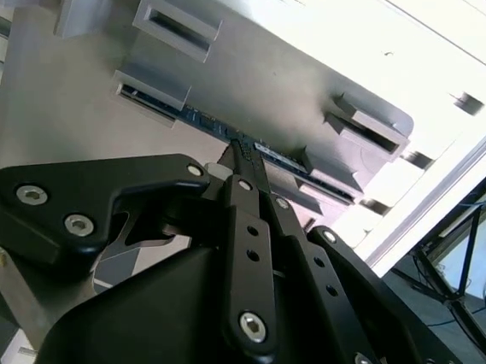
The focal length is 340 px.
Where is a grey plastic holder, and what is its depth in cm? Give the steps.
Pixel: (170, 24)
Edges: (138, 9), (211, 43)
Span in the image = √((211 − 138)² + (43 − 9)²) = 81 px
Real span ≈ 3.5 cm
Depth = focal length × real span ÷ span in the image = 340 × 3.5 ÷ 81 = 14.7 cm
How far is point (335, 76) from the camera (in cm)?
17.8
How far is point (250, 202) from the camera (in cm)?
11.4
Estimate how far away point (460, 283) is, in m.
0.975
